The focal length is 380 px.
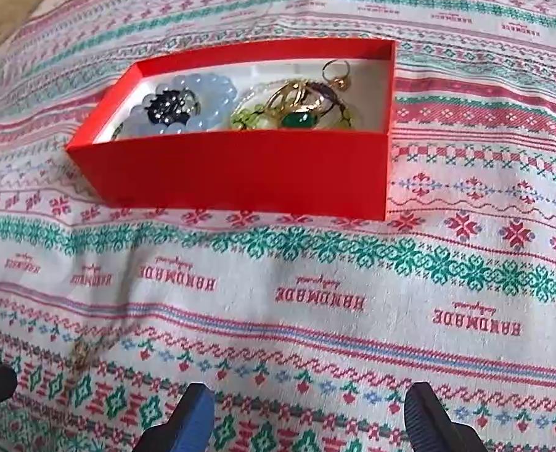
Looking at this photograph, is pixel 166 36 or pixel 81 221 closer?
pixel 81 221

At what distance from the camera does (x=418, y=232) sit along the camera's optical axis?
0.169m

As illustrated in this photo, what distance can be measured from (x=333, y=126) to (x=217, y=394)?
0.448ft

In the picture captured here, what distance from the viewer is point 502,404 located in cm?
12.0

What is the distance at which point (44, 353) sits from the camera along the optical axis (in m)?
0.176

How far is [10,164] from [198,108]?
0.656 ft

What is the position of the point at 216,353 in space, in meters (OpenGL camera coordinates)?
(-0.029, -0.057, -0.162)

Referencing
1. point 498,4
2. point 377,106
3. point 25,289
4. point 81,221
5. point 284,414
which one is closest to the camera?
point 284,414

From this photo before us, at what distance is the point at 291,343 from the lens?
15.4cm

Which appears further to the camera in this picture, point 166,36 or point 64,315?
point 166,36

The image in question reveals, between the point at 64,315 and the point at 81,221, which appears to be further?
the point at 81,221

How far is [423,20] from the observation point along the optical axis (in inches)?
12.11

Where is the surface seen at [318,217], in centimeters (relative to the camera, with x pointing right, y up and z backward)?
(2.1, 0.4, -19.6)

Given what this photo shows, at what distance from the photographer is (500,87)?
0.225m

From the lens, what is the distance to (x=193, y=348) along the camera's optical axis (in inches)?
6.51

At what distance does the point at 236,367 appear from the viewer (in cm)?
15.5

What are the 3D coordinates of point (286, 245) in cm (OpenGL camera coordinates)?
(0.4, -0.9, -17.8)

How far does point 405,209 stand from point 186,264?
113 mm

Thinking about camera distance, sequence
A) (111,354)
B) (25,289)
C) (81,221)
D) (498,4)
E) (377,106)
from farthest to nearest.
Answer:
(498,4), (81,221), (25,289), (377,106), (111,354)

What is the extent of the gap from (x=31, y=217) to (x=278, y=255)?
0.609 ft

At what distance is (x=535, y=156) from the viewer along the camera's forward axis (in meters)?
0.185

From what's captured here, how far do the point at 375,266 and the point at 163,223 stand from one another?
0.118 m

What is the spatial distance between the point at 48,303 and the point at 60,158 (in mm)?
121
